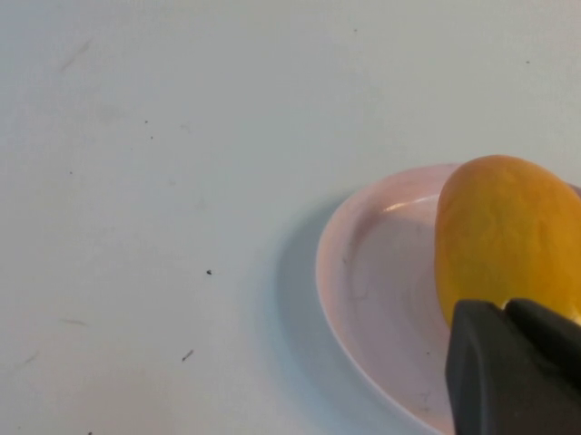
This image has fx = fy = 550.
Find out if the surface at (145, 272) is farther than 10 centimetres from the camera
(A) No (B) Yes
(B)
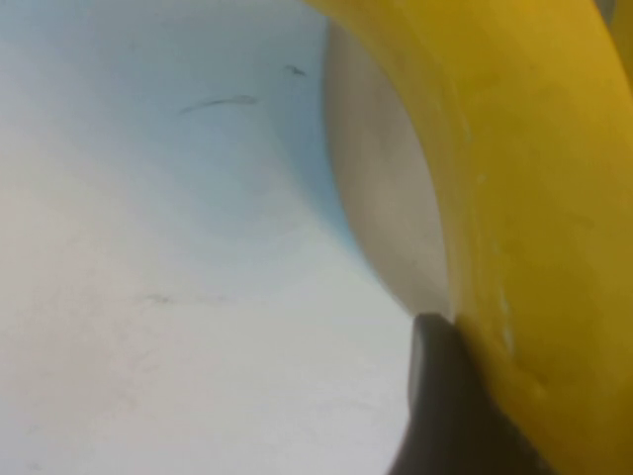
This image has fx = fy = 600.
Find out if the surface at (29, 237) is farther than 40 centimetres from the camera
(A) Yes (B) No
(B)
